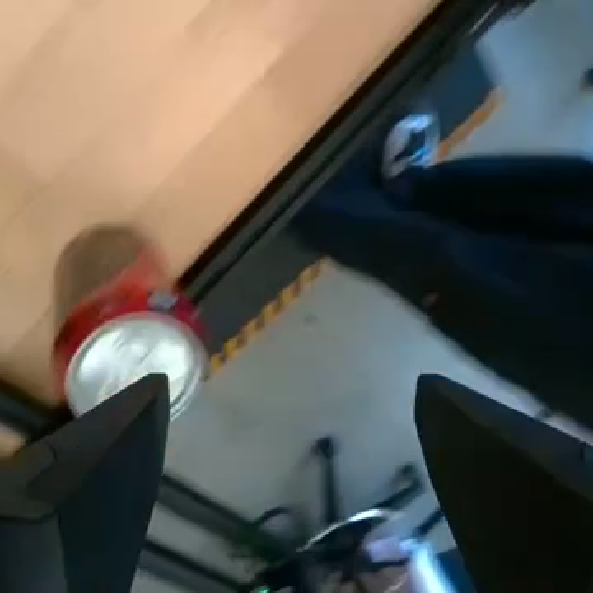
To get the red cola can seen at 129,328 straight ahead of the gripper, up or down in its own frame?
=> down
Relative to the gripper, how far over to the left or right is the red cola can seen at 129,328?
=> 5.5 cm left
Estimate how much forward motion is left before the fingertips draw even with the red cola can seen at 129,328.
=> ~9.8 cm
